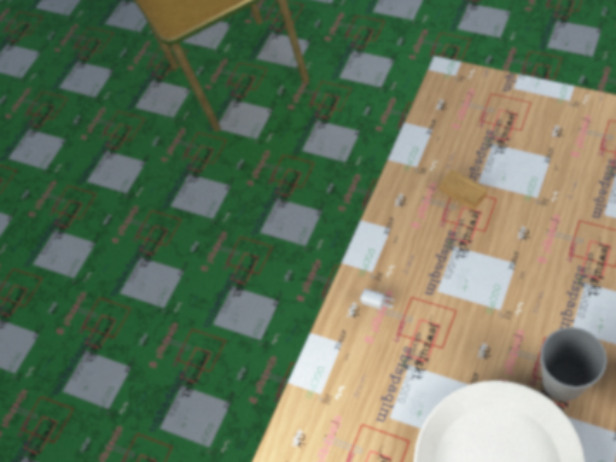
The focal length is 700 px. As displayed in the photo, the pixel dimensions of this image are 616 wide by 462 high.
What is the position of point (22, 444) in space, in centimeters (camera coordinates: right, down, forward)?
(-85.2, 64.3, 220.0)

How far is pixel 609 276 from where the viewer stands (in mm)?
1100

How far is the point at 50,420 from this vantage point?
7.287ft

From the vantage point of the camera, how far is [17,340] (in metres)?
2.386

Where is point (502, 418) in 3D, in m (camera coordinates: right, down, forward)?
(0.292, 0.283, 1.020)

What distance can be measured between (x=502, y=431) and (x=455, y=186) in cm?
43.4

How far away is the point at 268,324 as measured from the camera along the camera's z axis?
223.1 centimetres

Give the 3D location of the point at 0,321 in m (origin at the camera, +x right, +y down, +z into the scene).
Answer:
(-0.999, 0.302, 2.435)

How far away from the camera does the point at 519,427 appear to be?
1.009 metres

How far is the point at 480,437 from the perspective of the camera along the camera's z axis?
1.014 metres

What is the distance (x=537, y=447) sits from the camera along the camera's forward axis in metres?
0.989

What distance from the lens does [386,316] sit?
1148 mm

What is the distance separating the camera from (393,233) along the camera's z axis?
1223mm
